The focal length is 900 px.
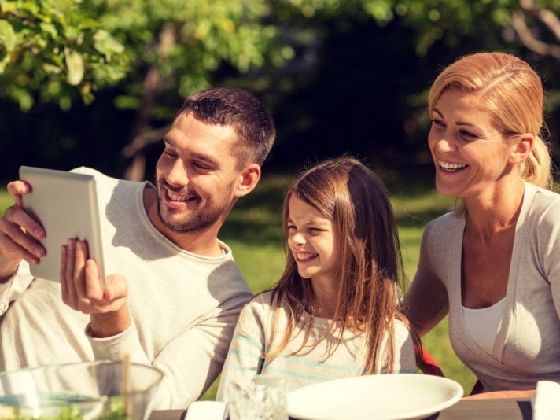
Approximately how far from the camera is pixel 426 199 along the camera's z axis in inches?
514

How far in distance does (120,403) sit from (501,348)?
1.41 m

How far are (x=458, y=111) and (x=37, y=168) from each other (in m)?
1.25

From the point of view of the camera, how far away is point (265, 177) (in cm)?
1628

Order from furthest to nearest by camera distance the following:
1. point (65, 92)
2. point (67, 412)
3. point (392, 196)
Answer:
point (392, 196) > point (65, 92) > point (67, 412)

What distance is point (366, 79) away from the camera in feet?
53.5

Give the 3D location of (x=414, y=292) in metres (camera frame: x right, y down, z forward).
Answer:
(0.48, 0.29, 3.23)

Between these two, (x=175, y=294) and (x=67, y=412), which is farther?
(x=175, y=294)

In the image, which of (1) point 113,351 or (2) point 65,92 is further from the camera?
(2) point 65,92

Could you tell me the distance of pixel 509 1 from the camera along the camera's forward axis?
9.37 metres

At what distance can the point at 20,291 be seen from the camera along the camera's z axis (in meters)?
2.98

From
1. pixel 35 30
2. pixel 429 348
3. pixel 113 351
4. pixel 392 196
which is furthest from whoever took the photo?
pixel 392 196

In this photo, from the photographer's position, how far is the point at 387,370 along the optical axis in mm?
2745

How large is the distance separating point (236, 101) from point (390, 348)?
3.24 feet

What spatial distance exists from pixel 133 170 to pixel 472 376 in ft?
26.7

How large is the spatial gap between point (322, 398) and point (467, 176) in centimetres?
86

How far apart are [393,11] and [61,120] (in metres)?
6.24

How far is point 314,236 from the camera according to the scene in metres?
2.84

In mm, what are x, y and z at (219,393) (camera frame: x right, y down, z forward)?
(-173, 528, 2590)

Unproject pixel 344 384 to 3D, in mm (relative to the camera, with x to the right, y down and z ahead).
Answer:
(172, 467, 2414)

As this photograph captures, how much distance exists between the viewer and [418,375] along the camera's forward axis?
240 cm

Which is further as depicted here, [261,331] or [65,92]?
[65,92]

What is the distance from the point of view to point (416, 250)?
9.57 meters
